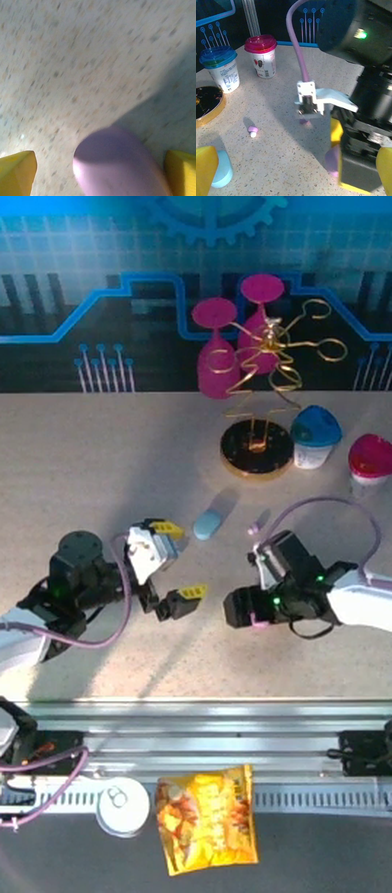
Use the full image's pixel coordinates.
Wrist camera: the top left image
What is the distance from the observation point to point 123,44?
0.099 metres

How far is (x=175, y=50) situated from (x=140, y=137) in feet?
0.181

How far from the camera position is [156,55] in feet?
0.305

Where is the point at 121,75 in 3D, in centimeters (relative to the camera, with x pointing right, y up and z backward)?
(1.5, 1.4, -10.1)

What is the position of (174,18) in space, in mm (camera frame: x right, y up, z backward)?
(42, 44, -88)

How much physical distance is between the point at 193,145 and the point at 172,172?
0.020m

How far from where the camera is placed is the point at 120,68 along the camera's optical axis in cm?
10.1

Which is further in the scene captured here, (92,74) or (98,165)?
(92,74)

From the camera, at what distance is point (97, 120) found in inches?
4.28

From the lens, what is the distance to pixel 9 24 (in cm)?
13.3

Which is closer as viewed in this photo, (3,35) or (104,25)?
(104,25)

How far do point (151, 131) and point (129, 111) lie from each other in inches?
0.69

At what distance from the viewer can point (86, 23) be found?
0.108 meters

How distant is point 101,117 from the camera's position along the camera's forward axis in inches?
4.23

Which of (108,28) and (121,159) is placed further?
(108,28)

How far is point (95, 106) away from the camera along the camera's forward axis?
109 mm
